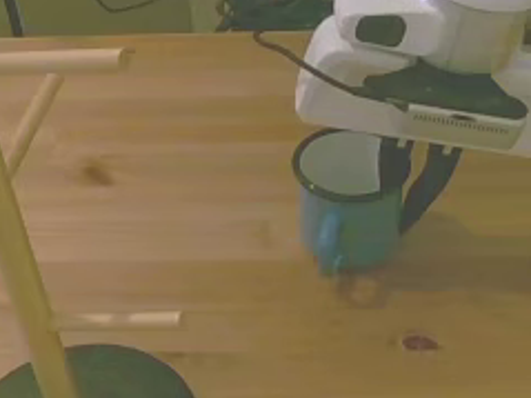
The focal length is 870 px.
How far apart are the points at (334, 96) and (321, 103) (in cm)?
1.1
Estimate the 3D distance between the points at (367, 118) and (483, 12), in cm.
12.1
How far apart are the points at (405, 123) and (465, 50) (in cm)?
8.5
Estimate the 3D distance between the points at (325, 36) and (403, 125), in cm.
8.8
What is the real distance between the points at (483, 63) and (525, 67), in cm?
4.8
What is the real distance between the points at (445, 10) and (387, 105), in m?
0.093
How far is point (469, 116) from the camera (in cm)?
61.5
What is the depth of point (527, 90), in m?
0.601
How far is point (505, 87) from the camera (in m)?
0.601
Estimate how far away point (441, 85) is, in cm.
60.5
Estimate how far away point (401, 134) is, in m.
0.626
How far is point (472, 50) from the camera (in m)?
0.556
